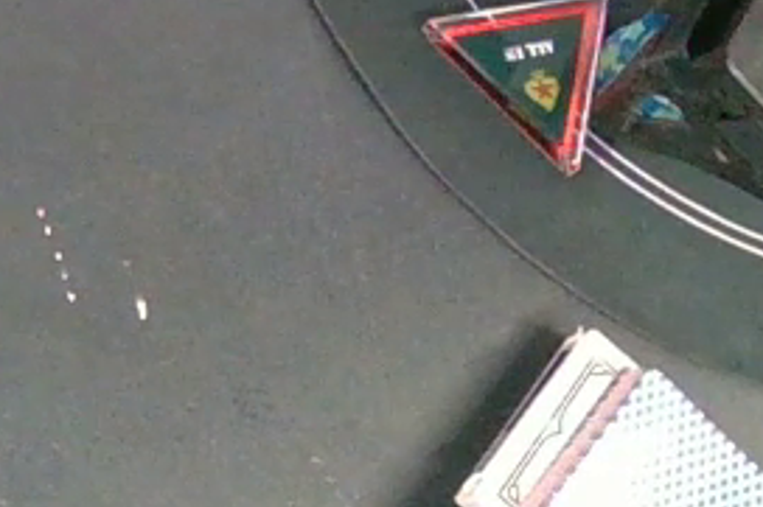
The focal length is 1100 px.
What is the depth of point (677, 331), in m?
0.360
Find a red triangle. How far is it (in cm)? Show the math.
Pixel: (528, 57)
Endpoints: (515, 7), (535, 146)
Apparent span = sqrt((535 - 515)^2 + (146 - 7)^2) = 140 px
Real span ≈ 4.9 cm
Distance = focal length * real span / apparent span = 1100 * 4.9 / 140 = 38.5 cm
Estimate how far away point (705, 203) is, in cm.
37.8
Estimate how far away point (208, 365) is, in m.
0.323
